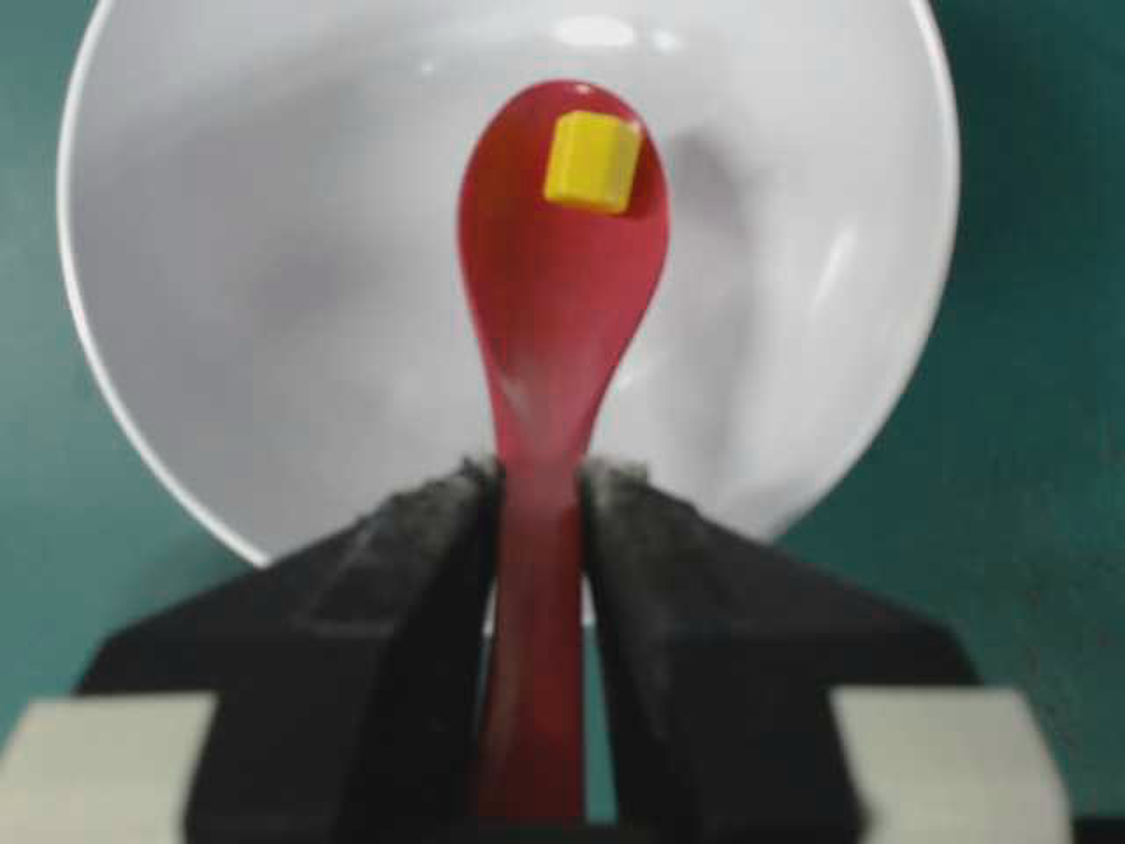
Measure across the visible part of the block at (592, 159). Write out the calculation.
Physical size ≈ 1.4 cm
Endpoints: (582, 208), (603, 113)
Apparent size = √((603 − 582)² + (208 − 113)²) = 97 px
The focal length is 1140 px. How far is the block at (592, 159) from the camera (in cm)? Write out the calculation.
Distance from the camera = focal length × physical size ÷ apparent size = 1140 × 1.4 ÷ 97 = 16.5 cm
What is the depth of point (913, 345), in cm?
18.3
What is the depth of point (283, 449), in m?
0.219
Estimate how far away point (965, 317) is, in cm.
24.5
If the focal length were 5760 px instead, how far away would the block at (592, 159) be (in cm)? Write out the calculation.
Distance from the camera = focal length × physical size ÷ apparent size = 5760 × 1.4 ÷ 97 = 83.1 cm
